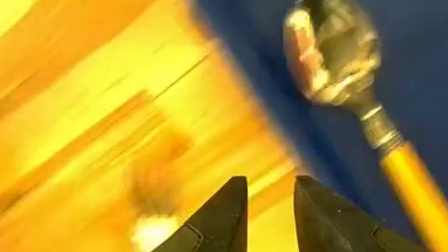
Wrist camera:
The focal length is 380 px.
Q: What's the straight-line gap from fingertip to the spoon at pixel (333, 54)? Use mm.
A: 108
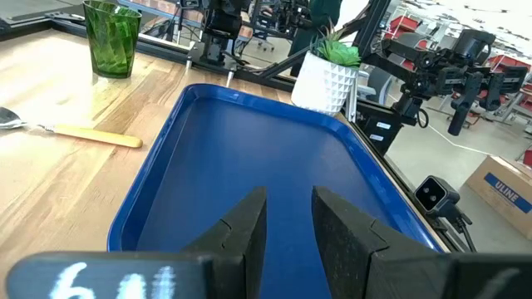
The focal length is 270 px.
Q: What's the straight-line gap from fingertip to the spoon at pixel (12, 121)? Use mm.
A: 366
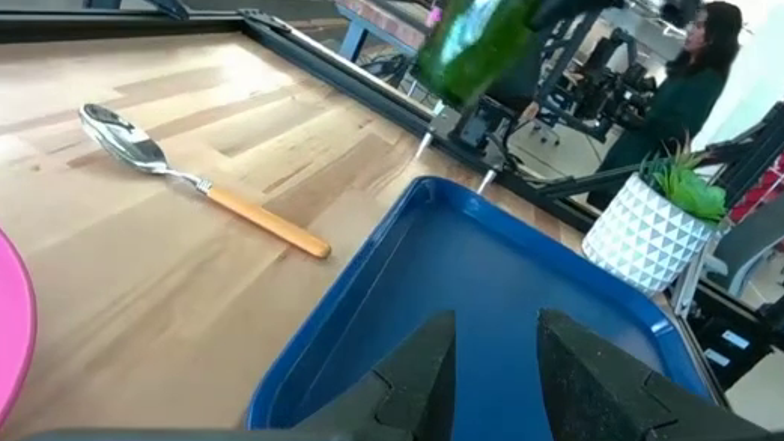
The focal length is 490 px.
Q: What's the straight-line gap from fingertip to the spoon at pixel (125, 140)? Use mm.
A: 342
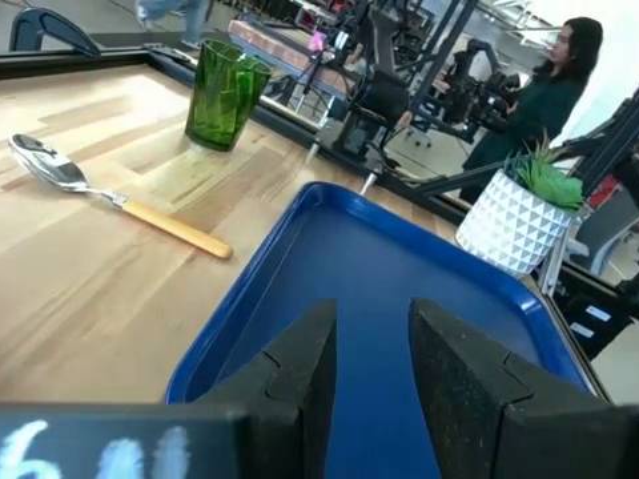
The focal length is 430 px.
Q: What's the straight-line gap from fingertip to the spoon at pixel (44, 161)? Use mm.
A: 343
